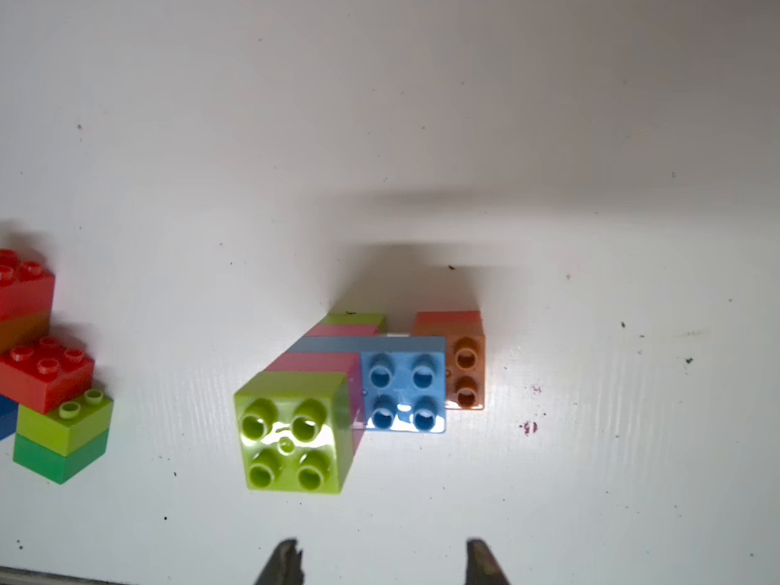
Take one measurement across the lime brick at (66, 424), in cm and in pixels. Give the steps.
True size ≈ 2.6 cm
Edges: (61, 404), (73, 452)
Apparent size = √((73 - 61)² + (452 - 404)²) = 49 px
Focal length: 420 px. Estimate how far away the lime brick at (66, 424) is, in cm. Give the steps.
Depth = focal length · true size / apparent size = 420 · 2.6 / 49 = 22.3 cm
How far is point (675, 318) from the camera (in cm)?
19.4
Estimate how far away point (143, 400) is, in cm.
24.6
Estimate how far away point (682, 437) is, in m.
0.207
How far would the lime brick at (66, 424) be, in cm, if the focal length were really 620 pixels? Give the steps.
Depth = focal length · true size / apparent size = 620 · 2.6 / 49 = 32.9 cm
